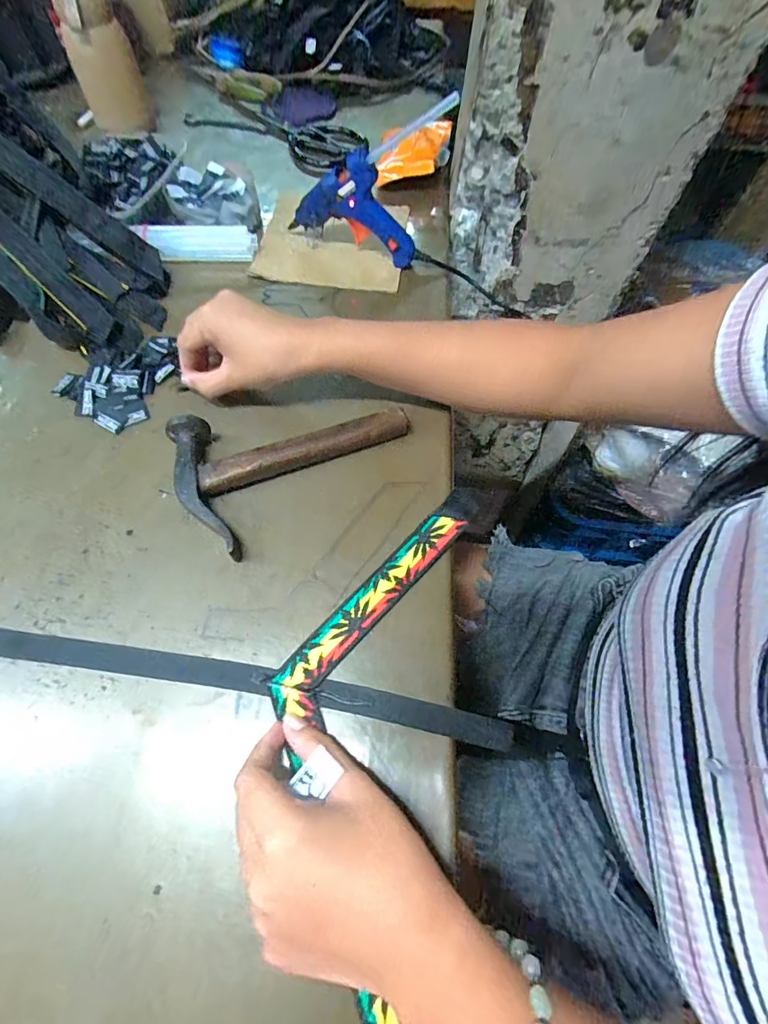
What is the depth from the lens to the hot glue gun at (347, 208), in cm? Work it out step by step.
Edge pixels: (295, 209), (415, 255)
Physical span parallel to the image plane ≈ 13.3 cm
Span in pixels = √((415 − 295)² + (255 − 209)²) = 129 px
Focal length ≈ 440 px
Depth = focal length × physical span / span in pixels = 440 × 13.3 / 129 = 45.4 cm
